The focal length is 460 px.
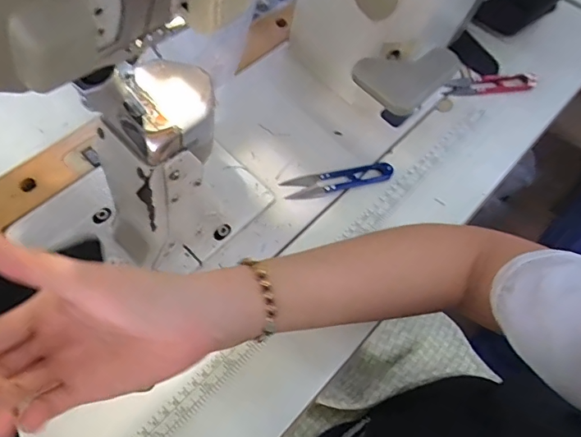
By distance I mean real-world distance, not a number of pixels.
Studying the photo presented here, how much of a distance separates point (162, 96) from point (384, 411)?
0.43m

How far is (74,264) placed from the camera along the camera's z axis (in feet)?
0.76

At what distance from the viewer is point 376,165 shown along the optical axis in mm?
485

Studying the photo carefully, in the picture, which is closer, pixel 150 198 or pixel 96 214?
pixel 150 198

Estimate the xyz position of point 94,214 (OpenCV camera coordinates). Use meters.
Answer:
(-0.177, -0.003, 0.418)

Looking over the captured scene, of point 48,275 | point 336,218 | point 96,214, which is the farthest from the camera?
point 336,218

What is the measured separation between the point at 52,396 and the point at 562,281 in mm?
304

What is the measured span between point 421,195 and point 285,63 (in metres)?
0.21

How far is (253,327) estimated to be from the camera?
28.5 cm

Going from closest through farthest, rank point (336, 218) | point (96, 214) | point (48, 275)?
1. point (48, 275)
2. point (96, 214)
3. point (336, 218)

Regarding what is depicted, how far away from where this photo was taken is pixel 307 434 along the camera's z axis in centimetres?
55.3

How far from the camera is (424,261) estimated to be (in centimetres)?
33.8

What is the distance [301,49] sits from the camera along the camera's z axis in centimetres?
53.2

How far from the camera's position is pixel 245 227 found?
1.441 ft

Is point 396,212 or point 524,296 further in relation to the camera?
point 396,212

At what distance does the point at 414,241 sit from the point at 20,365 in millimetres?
266

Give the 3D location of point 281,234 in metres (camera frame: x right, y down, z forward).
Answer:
(-0.008, 0.015, 0.447)

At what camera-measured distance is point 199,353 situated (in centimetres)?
26.8

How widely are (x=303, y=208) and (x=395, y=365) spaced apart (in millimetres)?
244

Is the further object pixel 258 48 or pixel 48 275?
pixel 258 48

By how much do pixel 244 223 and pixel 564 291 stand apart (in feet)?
0.87

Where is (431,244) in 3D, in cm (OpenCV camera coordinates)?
(10.6, 2.0, 35.0)

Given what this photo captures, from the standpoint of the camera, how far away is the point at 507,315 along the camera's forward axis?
30.3cm
